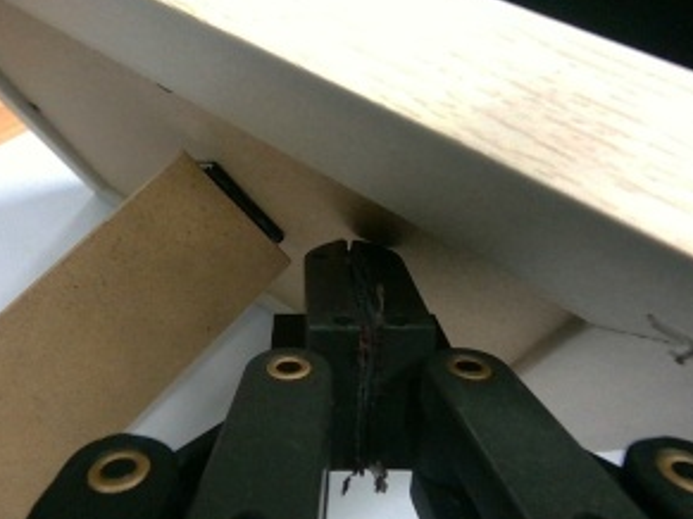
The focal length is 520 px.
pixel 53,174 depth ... 29.4 cm.
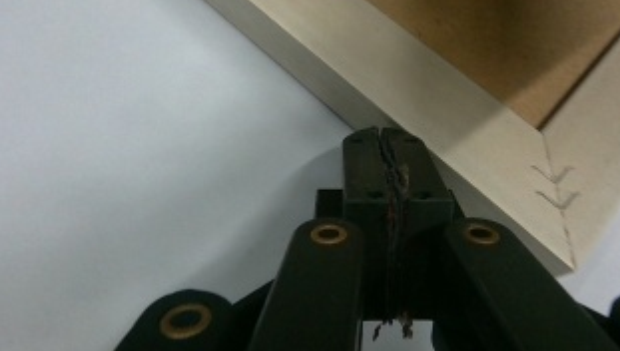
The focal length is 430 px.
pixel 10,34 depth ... 14.2 cm.
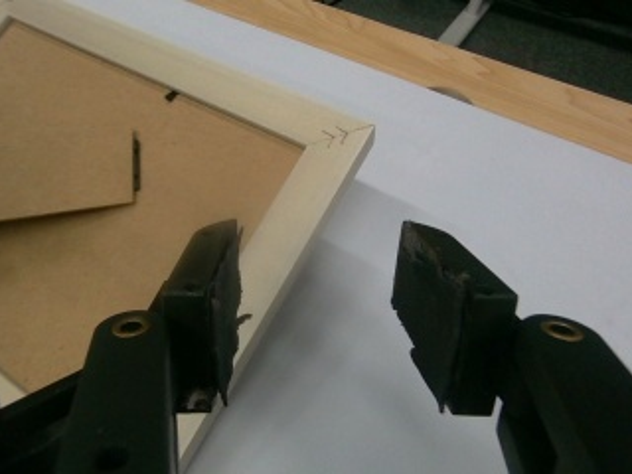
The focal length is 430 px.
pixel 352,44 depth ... 40.0 cm.
